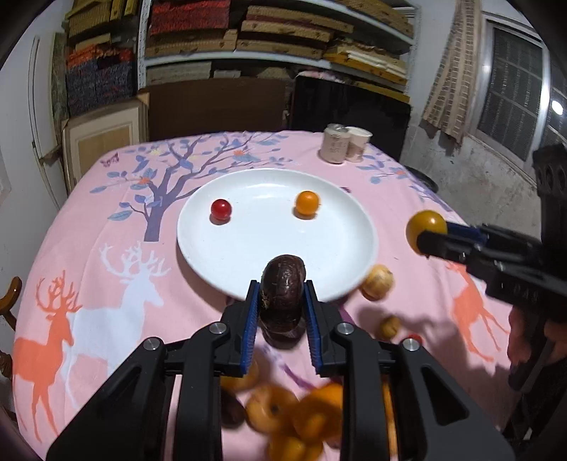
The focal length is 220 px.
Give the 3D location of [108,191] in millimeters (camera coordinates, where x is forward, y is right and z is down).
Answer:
(326, -337, -84)

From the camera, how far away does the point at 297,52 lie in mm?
983

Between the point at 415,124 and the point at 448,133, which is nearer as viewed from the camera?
the point at 448,133

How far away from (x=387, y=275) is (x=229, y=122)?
125.0 cm

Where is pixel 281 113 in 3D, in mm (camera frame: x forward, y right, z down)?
(1217, 8, -752)

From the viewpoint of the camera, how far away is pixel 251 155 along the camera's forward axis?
0.478 meters

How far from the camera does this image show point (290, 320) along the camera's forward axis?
3.85 inches

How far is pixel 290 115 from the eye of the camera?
46.67 inches

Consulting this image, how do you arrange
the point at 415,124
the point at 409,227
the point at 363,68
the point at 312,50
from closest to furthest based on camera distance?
the point at 409,227 < the point at 312,50 < the point at 363,68 < the point at 415,124

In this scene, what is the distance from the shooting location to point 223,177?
333mm

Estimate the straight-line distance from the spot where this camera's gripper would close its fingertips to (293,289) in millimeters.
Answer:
35

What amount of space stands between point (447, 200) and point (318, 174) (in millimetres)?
1422

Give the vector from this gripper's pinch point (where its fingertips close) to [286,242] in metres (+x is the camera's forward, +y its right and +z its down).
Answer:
(0.153, 0.008, -0.023)

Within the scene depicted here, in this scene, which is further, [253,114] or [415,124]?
[415,124]

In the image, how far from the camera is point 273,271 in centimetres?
10.4

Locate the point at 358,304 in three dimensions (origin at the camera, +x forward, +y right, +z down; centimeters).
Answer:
(23.0, 9.0, 8.1)

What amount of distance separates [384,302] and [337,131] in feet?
1.299

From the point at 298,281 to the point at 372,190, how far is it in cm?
40.0

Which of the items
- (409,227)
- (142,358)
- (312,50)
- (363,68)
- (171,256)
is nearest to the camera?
(142,358)

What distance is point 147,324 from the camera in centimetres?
17.5

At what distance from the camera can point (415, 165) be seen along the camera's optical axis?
1.487 meters

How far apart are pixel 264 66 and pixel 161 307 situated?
1.433 meters

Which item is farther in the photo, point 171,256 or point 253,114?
point 253,114

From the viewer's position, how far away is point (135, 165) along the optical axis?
0.406 metres

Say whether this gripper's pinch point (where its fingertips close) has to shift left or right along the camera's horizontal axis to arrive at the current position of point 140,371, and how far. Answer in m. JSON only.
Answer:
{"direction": "left", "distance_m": 0.046}

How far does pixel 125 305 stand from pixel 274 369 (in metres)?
0.167

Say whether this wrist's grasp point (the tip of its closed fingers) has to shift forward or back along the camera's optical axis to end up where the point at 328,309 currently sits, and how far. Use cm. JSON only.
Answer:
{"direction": "back", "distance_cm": 3.9}
